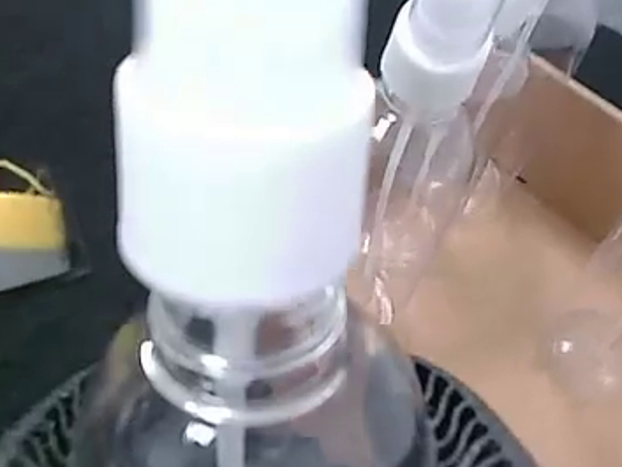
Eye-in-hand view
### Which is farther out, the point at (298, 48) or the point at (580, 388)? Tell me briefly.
the point at (580, 388)

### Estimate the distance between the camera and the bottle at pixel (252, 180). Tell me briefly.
Approximately 7.6 cm.

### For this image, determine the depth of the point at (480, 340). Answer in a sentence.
The camera is 28.0 cm from the point at (480, 340).

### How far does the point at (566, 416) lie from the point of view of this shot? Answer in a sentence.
It's 26.6 cm away.

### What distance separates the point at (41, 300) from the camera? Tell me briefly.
Maybe 27.1 cm.

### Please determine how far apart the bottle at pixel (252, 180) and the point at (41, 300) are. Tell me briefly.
Straight line: 21.4 cm.

